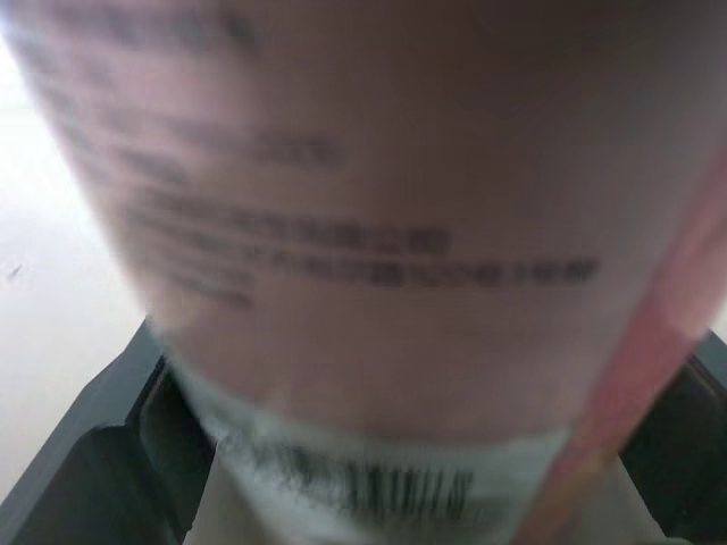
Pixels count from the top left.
The photo places the surface at (391, 152) at a depth of 4.7 cm.
Relative to the camera, the surface at (384, 60) sits at a depth of 4.6 cm.
Straight-line distance, the surface at (391, 152) to the surface at (384, 60): 0.9 cm.
